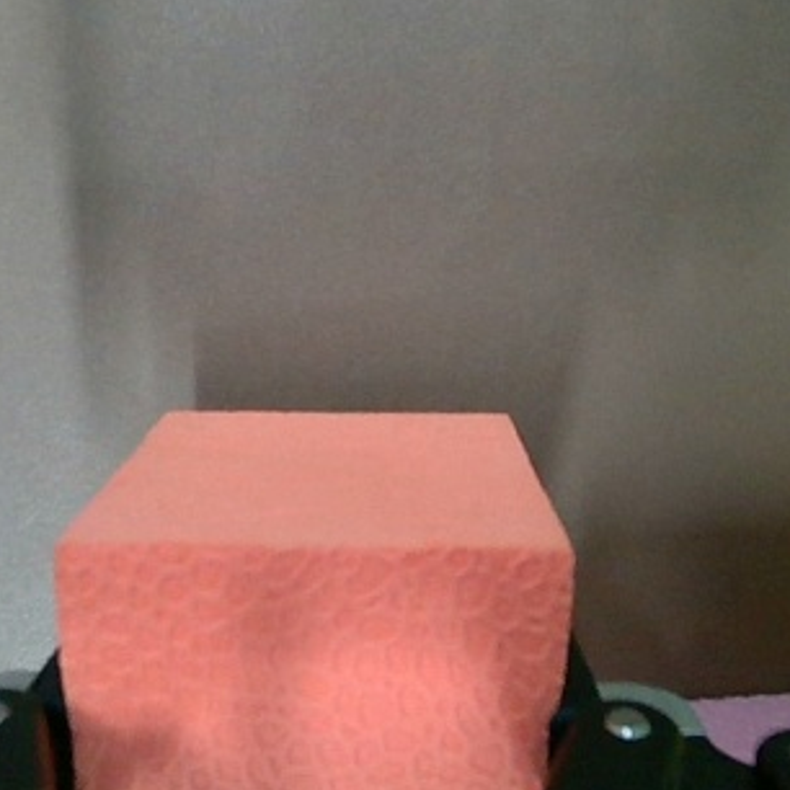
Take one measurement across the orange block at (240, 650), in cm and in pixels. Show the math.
Physical size ~ 5.8 cm
Opposite edges: (63, 650), (564, 650)
Size in pixels = 564 - 63 = 501 px
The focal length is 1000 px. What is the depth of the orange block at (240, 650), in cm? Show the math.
Distance = focal length * physical size / size in pixels = 1000 * 5.8 / 501 = 11.6 cm
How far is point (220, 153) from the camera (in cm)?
18.2
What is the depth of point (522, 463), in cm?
14.6
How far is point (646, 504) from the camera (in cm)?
19.2
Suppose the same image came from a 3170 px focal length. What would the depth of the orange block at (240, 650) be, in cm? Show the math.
Distance = focal length * physical size / size in pixels = 3170 * 5.8 / 501 = 36.7 cm
